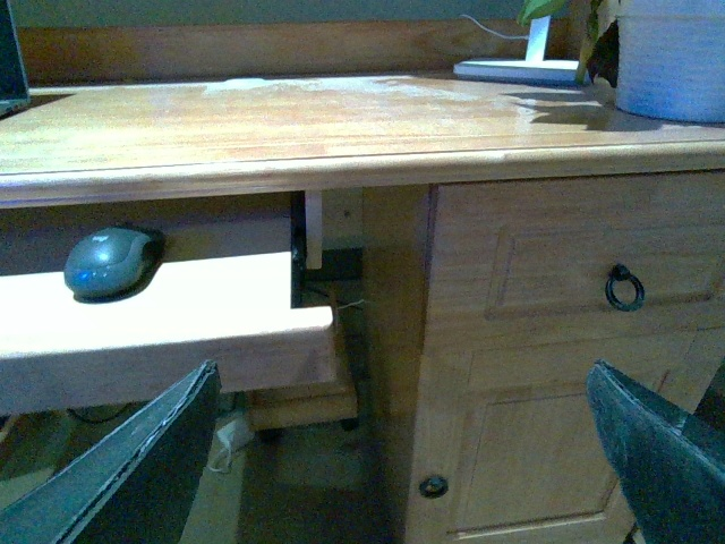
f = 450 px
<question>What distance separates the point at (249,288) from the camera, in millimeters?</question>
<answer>319 millimeters.</answer>
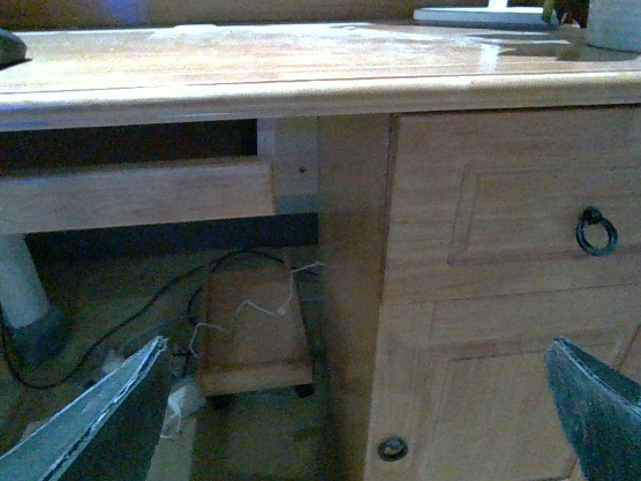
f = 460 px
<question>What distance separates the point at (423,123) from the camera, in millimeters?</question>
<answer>370 millimeters.</answer>
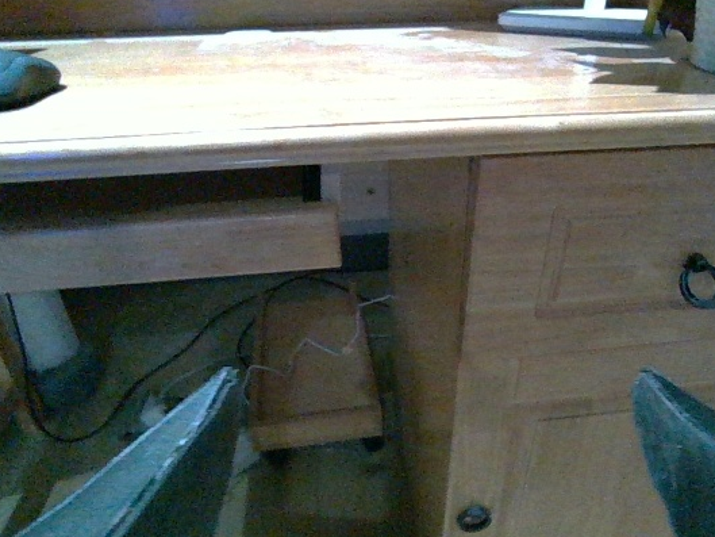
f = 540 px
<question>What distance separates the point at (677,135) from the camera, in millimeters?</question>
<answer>369 millimeters.</answer>
